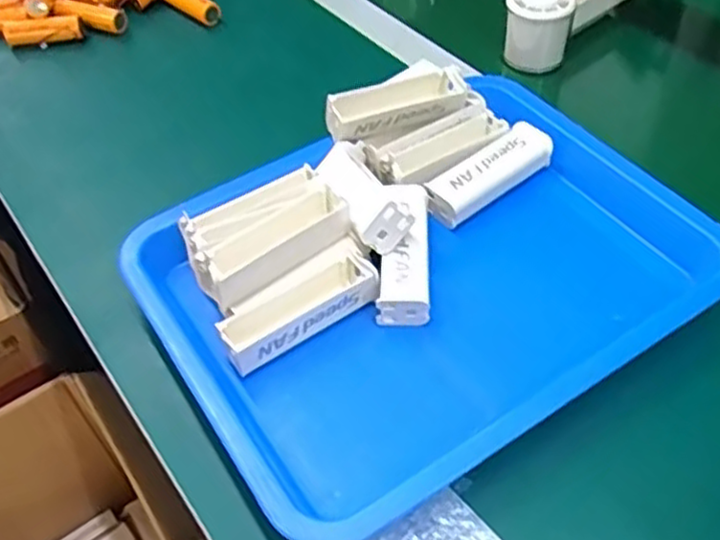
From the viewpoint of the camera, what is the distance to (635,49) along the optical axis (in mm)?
1096

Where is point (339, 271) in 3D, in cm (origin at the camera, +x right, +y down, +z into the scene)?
(-1.3, 0.1, 46.8)

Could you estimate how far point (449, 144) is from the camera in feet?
1.798

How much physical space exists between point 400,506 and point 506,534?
0.071 m

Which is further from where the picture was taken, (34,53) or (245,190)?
(34,53)

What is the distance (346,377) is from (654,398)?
184mm

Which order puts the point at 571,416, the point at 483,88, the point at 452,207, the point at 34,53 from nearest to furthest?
the point at 571,416, the point at 452,207, the point at 483,88, the point at 34,53

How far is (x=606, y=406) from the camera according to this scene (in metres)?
0.430

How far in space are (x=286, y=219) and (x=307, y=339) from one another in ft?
0.251

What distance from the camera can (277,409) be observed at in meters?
0.431

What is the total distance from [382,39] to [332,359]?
0.433 metres

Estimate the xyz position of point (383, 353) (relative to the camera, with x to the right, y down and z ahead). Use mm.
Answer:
(15, 53, 460)

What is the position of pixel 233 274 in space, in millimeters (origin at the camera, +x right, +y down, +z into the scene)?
(-74, 3, 427)

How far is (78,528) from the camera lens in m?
1.023

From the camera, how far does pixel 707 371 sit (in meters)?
0.442

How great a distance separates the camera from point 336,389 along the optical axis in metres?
0.443

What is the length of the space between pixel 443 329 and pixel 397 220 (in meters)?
0.079

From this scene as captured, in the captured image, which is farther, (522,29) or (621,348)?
(522,29)

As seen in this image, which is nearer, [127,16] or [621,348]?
[621,348]

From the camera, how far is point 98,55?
703mm

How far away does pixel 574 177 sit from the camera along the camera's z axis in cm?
55.2

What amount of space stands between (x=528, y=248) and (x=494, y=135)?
9.0cm

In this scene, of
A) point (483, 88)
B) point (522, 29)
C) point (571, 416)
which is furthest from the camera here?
point (522, 29)
